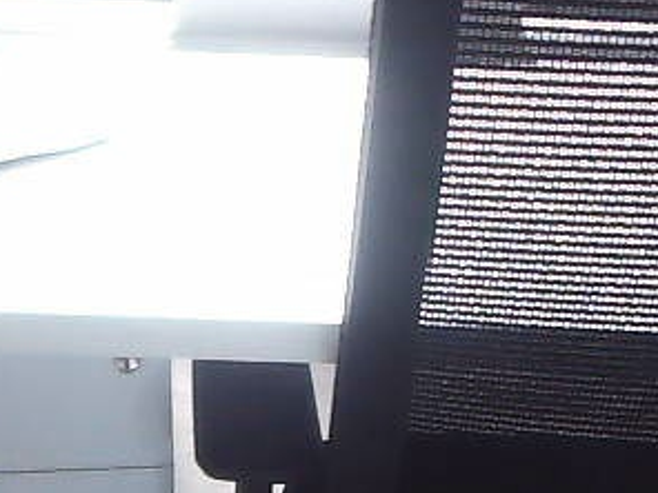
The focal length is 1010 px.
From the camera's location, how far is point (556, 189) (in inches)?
17.97

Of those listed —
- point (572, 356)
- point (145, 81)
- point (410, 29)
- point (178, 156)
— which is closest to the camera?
point (410, 29)

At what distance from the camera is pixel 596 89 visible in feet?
1.42

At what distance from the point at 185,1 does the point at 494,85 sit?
834 millimetres

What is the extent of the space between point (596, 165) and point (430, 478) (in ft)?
0.61

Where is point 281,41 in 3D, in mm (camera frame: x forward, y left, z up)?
(1199, 56, 237)

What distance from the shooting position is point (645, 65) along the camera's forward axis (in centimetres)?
42.7

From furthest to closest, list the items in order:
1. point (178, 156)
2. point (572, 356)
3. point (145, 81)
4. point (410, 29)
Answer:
point (145, 81)
point (178, 156)
point (572, 356)
point (410, 29)

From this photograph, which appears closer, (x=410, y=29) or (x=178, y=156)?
(x=410, y=29)

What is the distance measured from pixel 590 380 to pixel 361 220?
5.79 inches

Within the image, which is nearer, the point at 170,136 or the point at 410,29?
the point at 410,29

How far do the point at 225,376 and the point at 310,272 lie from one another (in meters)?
0.10

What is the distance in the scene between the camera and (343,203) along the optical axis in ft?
2.38

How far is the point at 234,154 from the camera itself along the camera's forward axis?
2.679 ft

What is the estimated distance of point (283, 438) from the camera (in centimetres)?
61.9

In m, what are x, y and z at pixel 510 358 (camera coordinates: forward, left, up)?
(0.498, -0.089, -0.055)

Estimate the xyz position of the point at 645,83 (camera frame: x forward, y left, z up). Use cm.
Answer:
(43.2, -13.0, 6.7)

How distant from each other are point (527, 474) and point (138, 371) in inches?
18.46

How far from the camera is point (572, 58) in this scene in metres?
0.42

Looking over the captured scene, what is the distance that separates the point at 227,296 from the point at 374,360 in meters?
0.12

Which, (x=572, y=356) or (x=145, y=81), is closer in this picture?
(x=572, y=356)

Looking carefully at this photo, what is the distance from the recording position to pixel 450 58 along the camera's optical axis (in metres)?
0.42

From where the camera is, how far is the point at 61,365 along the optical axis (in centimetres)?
89.5
